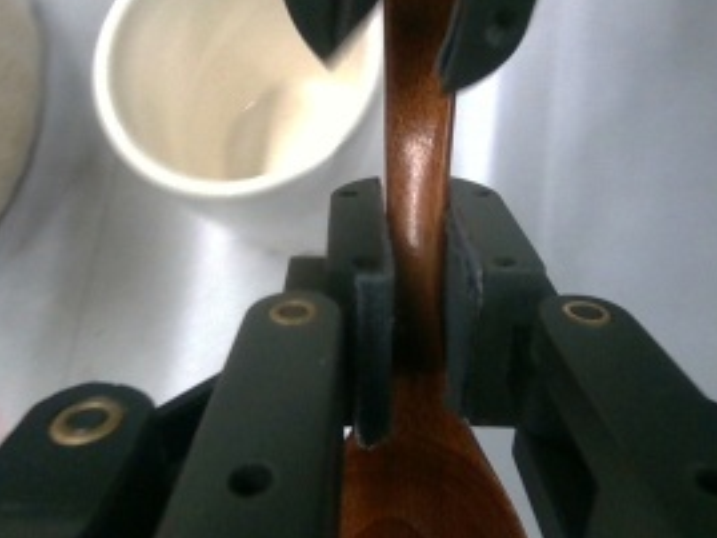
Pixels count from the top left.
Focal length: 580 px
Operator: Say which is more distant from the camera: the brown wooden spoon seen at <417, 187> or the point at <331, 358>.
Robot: The brown wooden spoon seen at <417, 187>.
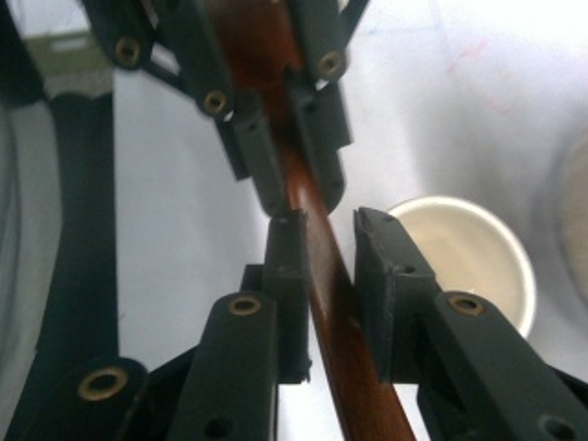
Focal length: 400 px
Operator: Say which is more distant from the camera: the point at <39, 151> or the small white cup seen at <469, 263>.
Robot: The point at <39, 151>.
